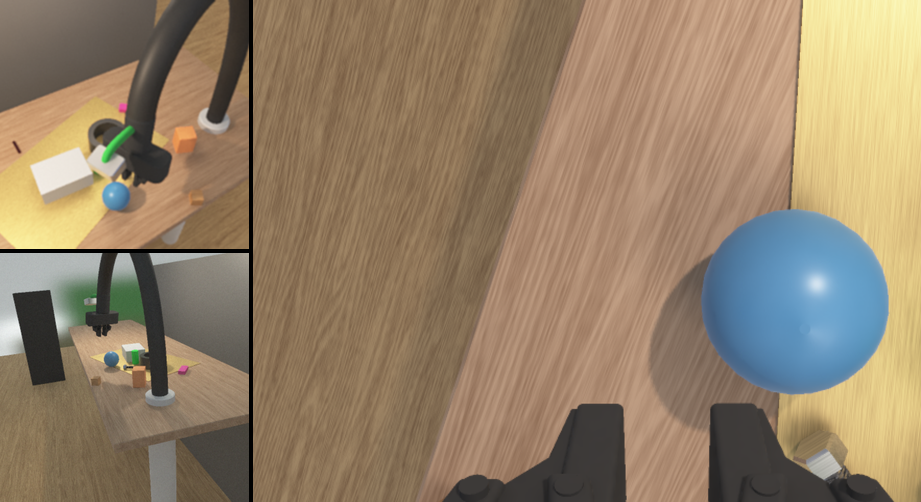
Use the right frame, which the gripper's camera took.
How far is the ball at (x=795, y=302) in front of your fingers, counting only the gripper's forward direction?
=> approx. 8 centimetres
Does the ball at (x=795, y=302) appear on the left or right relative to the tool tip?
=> right
